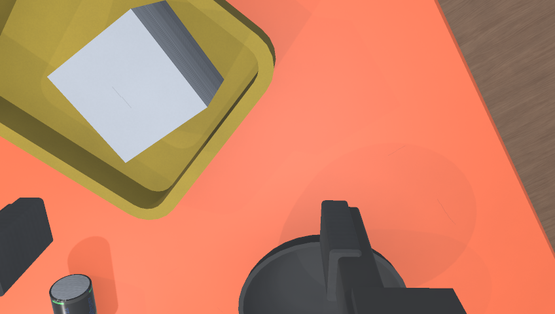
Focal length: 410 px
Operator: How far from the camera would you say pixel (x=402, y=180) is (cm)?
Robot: 24.8
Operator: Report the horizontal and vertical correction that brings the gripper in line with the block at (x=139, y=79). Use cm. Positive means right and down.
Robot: [-3.6, -2.1]
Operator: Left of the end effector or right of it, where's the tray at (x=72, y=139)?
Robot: left
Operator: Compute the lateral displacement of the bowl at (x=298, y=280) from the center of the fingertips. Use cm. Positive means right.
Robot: 3.6
